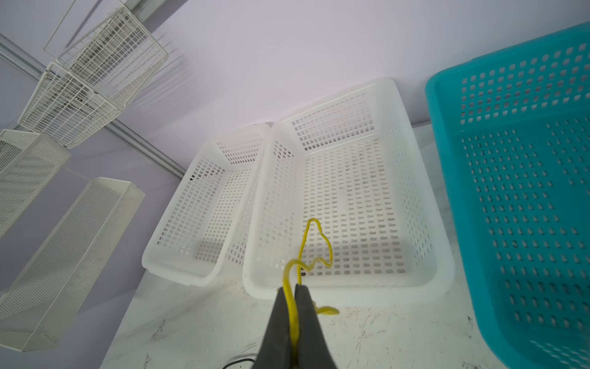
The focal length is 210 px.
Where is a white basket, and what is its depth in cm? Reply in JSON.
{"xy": [343, 172], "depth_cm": 43.8}
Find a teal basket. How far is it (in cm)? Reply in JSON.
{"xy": [509, 103], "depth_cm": 31.7}
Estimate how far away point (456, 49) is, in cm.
32.4
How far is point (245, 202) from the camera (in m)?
0.398
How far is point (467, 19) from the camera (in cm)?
29.2
